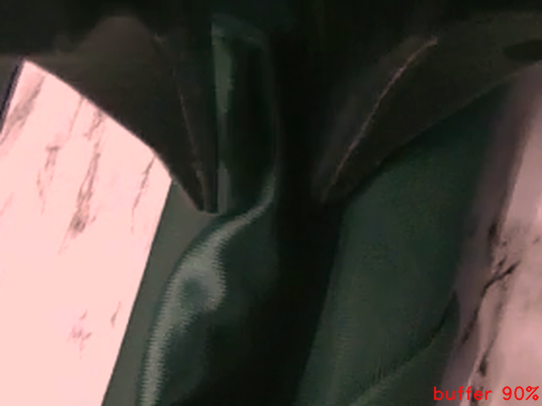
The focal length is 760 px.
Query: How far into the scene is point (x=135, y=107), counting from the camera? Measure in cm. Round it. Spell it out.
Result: Nine centimetres.
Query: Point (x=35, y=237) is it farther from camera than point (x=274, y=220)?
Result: Yes.
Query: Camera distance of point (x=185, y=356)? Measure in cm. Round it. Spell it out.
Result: Twelve centimetres.
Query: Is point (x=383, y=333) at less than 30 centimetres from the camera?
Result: Yes.
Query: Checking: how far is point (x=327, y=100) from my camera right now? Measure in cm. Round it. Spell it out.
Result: Thirteen centimetres.
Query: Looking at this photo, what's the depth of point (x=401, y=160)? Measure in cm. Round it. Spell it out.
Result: Twelve centimetres.
